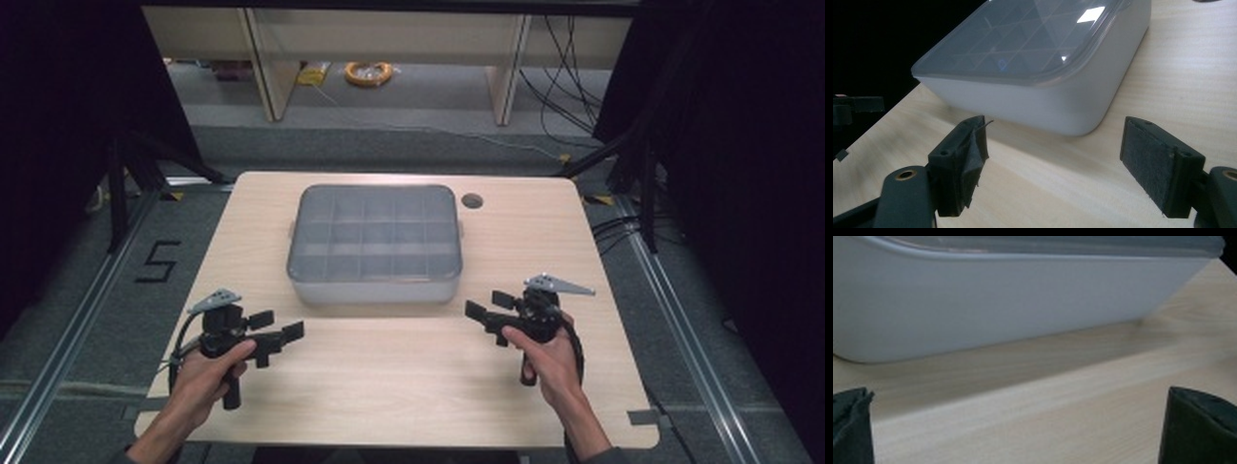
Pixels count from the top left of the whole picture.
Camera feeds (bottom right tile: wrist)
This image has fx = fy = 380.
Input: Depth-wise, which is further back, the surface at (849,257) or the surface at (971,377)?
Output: the surface at (971,377)
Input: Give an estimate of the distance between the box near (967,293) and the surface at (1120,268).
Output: around 10.4 centimeters
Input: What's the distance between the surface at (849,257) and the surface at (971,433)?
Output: around 10.1 centimeters
